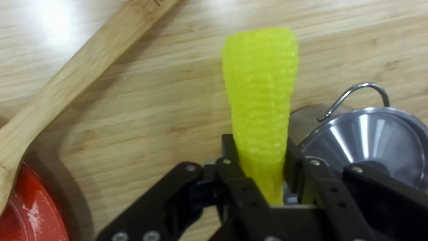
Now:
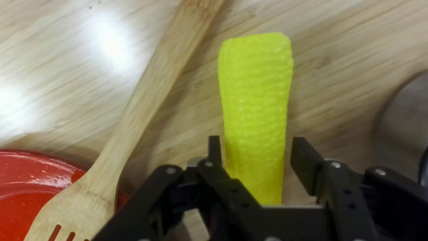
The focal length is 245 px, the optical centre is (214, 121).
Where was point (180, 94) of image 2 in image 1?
[111, 81]
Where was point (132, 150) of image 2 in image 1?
[47, 123]
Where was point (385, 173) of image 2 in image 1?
on the gripper
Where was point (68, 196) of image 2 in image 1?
out of view
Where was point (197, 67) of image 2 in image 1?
[132, 61]
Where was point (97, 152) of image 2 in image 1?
[6, 119]
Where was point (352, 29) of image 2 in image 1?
hidden
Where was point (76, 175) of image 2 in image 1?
out of view
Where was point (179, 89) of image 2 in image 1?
[111, 76]
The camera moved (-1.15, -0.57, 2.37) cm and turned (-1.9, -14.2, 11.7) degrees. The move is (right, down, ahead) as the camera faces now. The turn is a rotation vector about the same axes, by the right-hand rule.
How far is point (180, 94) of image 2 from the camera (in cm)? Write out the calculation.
In image 1: (111, 81)
Lens distortion: small
Corrected for the turn = (111, 81) rotated by (1.9, 14.2, -11.7) degrees = (170, 90)
Parallax in x = 170 − 180 = -10 px
Pixels from centre = 170 − 214 = -44 px
Depth = (focal length × move right − pixels from centre × move ahead) ÷ parallax = (245 × (-1.15) − (-44) × 2.37) ÷ (-10) = (-281.75 − (-104.28)) ÷ (-10) = -177.47 ÷ (-10) = 17.7 cm
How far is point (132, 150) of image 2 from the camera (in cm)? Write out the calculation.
In image 1: (47, 123)
Lens distortion: small
Corrected for the turn = (47, 123) rotated by (1.9, 14.2, -11.7) degrees = (127, 139)
Parallax in y = 139 − 150 = -11 px
Pixels from centre = 139 − 121 = 18 px
Depth = (focal length × move down − pixels from centre × move ahead) ÷ parallax = (245 × (-0.57) − 18 × 2.37) ÷ (-11) = (-139.65 − 42.66) ÷ (-11) = -182.31 ÷ (-11) = 16.6 cm
